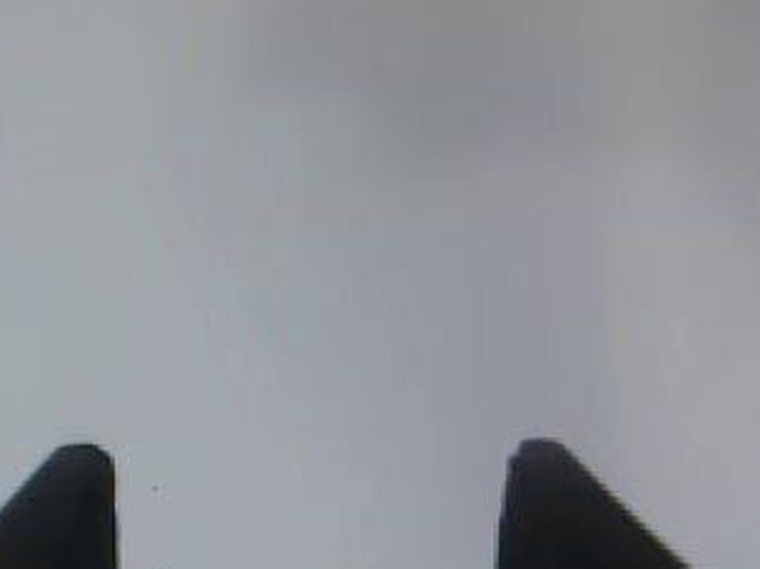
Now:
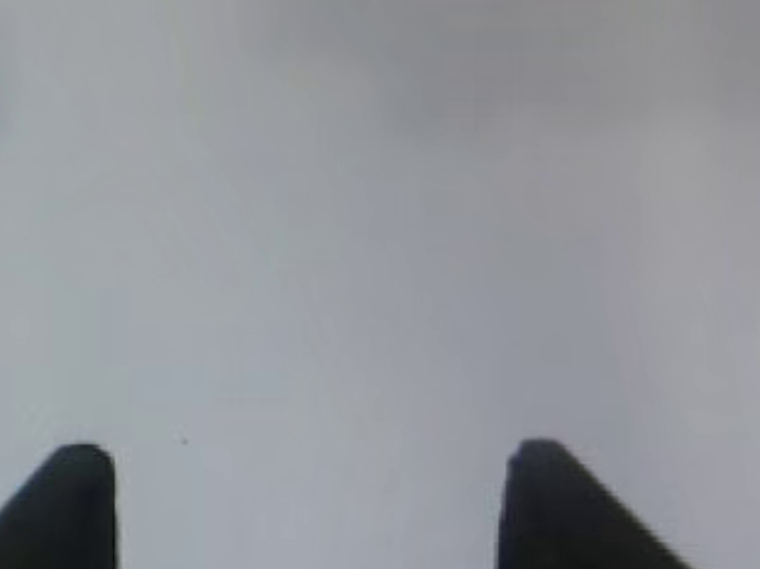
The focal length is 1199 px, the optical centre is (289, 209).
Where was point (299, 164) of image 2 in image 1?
[273, 211]
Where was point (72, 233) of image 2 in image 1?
[49, 276]
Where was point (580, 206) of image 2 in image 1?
[547, 253]
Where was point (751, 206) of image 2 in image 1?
[713, 255]
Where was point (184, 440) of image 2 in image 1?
[157, 482]
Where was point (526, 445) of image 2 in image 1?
on the gripper
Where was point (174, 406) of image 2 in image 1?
[148, 448]
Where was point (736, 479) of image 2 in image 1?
[700, 523]
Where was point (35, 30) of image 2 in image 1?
[17, 78]
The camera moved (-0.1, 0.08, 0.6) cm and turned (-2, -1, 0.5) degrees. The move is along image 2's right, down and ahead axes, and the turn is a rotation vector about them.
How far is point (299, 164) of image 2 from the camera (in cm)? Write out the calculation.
Same point in image 1: (273, 211)
Lens distortion: small
Corrected for the turn = (273, 211) rotated by (2, 1, -0.5) degrees = (294, 169)
Parallax in x = 294 − 299 = -5 px, too small to triangulate
Depth by eye ≈ 25.6 cm
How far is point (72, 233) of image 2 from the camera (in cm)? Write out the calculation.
Same point in image 1: (49, 276)
Lens distortion: small
Corrected for the turn = (49, 276) rotated by (2, 1, -0.5) degrees = (71, 236)
Parallax in y = 236 − 233 = 3 px, too small to triangulate
Depth by eye ≈ 24.6 cm
